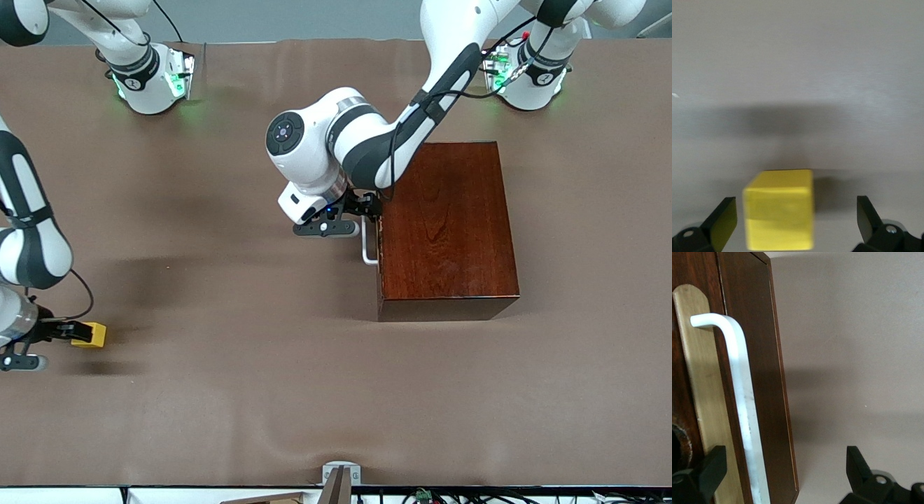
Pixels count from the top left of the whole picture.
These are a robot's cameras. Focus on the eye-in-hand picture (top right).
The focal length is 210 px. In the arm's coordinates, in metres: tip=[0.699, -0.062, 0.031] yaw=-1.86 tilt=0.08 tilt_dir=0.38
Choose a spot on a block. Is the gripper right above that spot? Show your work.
Block: pixel (780, 209)
Going straight down, the gripper lands at: (797, 200)
Offset right in the image ≈ -0.011 m
Offset up in the image ≈ -0.002 m
Image right, in the arm's axes = (cos(yaw), sin(yaw)) = (cos(-1.86), sin(-1.86)) = (-0.285, -0.958)
Image up, in the arm's axes = (-sin(yaw), cos(yaw)) = (0.958, -0.285)
Move = offset right · image right + offset up · image up = -0.011 · (-0.285, -0.958) + (-0.002) · (0.958, -0.285) = (0.001, 0.011) m
Target = tip + move = (0.699, -0.062) + (0.001, 0.011) = (0.700, -0.051) m
Length of the move = √(0.001² + 0.011²) = 0.011 m
Lined up (within 0.02 m)? 0.011 < 0.02, so yes
